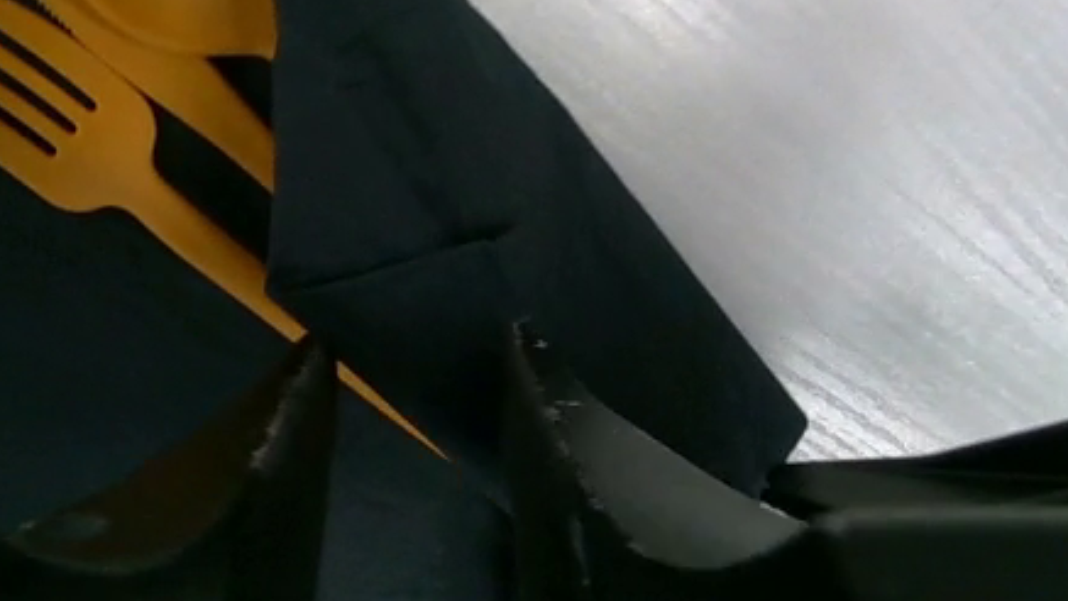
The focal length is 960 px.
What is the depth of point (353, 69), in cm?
14.2
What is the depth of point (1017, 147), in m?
0.194
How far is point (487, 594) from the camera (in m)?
0.192
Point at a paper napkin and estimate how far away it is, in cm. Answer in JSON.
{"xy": [443, 179], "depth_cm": 14.9}
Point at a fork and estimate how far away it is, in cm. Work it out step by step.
Pixel: (6, 76)
Edge pixels: (44, 196), (123, 81)
Size in the image = sqrt((123 - 44)**2 + (196 - 81)**2) = 140 px
Real size ~ 2.2 cm
Depth = focal length * real size / size in the image = 960 * 2.2 / 140 = 15.1 cm
